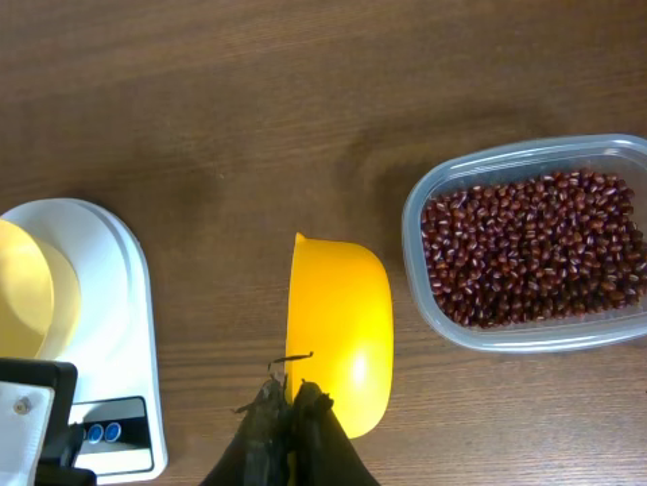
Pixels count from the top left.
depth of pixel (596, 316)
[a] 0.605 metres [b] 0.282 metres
[b] 0.282 metres
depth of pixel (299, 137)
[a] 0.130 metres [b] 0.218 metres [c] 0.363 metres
[c] 0.363 metres
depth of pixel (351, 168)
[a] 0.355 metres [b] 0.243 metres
[a] 0.355 metres
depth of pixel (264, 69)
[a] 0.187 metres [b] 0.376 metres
[b] 0.376 metres
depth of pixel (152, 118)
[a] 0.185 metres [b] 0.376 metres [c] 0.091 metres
[b] 0.376 metres
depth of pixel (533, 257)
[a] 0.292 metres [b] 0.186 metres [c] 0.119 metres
[a] 0.292 metres
